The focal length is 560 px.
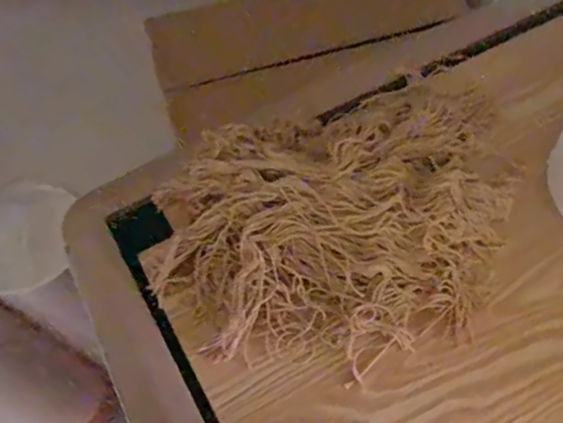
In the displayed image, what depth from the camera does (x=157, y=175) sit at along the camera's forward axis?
2.509ft

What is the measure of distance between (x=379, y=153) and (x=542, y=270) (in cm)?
19.6

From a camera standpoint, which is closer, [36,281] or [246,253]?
[246,253]

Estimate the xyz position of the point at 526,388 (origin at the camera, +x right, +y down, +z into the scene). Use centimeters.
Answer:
(21.5, 15.5, 46.4)

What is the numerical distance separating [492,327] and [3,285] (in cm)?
61.0

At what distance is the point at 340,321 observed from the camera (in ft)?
1.610

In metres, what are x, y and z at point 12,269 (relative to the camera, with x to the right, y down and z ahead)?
(-0.342, 0.077, 0.755)

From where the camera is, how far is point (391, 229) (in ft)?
1.613

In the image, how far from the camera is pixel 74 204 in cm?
75.0

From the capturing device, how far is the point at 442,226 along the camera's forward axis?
496 mm

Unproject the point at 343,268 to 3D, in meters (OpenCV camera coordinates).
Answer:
(0.057, 0.052, 0.496)

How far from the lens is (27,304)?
77.9cm

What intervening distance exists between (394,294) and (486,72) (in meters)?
0.308

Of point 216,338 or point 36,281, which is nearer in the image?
point 216,338

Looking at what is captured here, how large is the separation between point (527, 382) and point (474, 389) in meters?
0.048

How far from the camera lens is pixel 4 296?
2.502 feet

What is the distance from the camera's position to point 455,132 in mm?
574

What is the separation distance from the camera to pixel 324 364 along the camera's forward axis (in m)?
0.485

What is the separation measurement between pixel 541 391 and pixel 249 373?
25.7cm

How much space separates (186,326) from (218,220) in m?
0.101

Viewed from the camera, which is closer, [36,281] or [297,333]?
[297,333]
